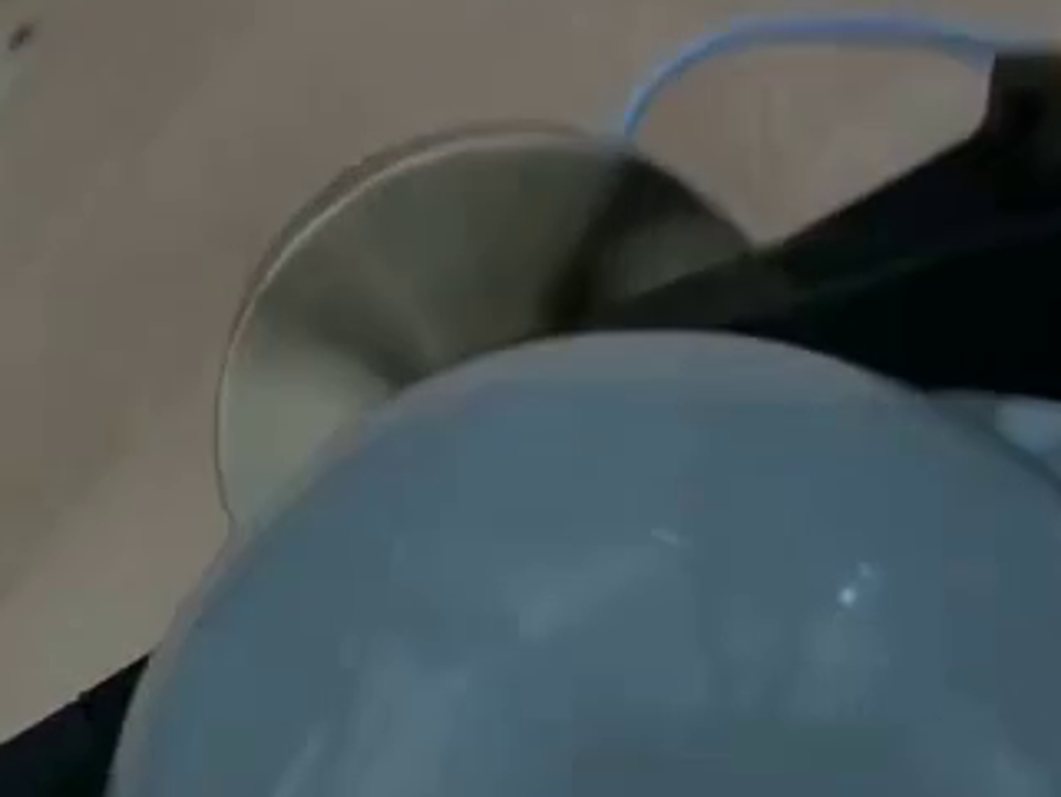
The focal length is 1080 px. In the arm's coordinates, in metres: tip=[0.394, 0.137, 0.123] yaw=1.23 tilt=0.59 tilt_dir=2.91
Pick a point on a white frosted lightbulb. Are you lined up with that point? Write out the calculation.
White frosted lightbulb: at (699, 686)
Going straight down, the gripper lands at: (577, 603)
Error right in the picture ≈ 0.006 m
Error up in the picture ≈ -0.007 m
Picture right, in the arm's axes = (cos(yaw), sin(yaw)) = (cos(1.23), sin(1.23)) = (0.334, 0.942)
Picture up, in the arm's axes = (-sin(yaw), cos(yaw)) = (-0.942, 0.334)
Move = error right · picture right + error up · picture up = 0.006 · (0.334, 0.942) + (-0.007) · (-0.942, 0.334) = (0.009, 0.003) m
New position = tip + move = (0.394, 0.137) + (0.009, 0.003) = (0.403, 0.140) m
Length of the move = √(0.009² + 0.003²) = 0.009 m
Lined up (within 0.02 m)? 0.009 < 0.02, so yes
